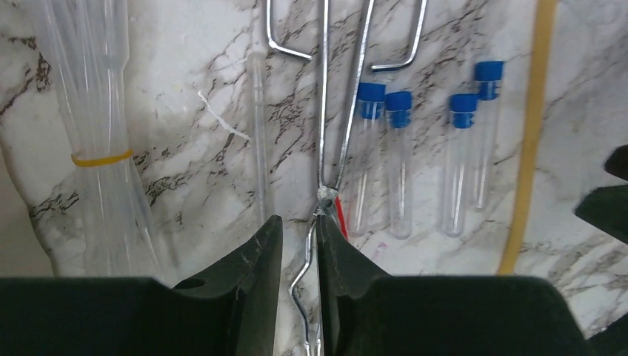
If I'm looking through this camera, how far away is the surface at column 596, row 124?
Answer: about 0.19 metres
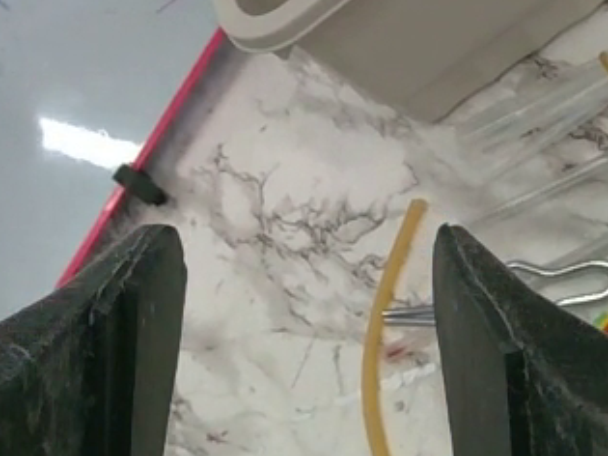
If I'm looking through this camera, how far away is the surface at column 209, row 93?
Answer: about 0.58 metres
